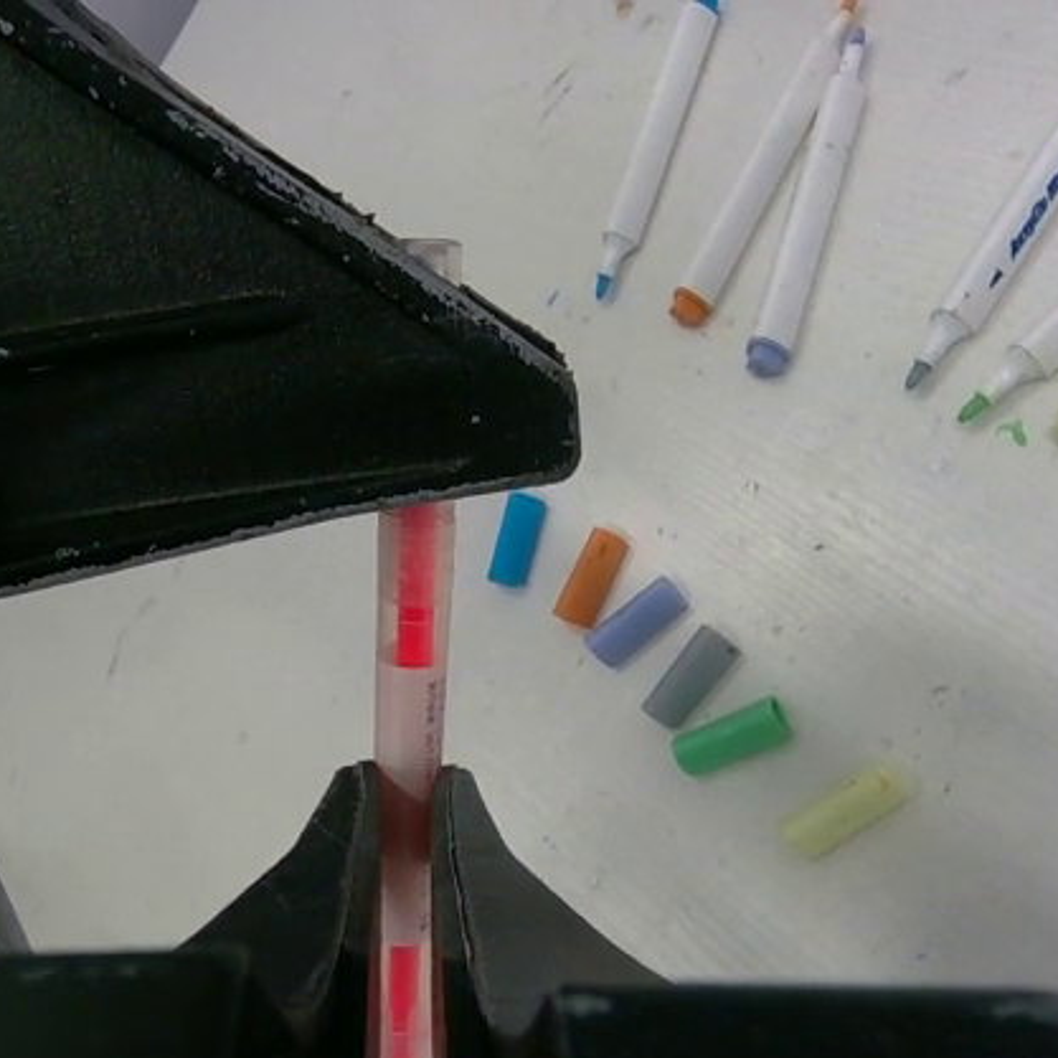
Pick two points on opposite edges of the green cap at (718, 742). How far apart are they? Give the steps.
Physical size ≈ 3.1 cm
Edges: (676, 760), (784, 717)
Apparent size = √((784 - 676)² + (760 - 717)²) = 116 px
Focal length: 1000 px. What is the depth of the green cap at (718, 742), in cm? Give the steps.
Depth = focal length × physical size / apparent size = 1000 × 3.1 / 116 = 26.7 cm
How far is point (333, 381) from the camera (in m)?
0.107
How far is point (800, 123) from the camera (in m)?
0.305
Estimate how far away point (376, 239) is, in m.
0.104
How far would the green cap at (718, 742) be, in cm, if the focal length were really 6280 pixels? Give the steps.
Depth = focal length × physical size / apparent size = 6280 × 3.1 / 116 = 167.8 cm
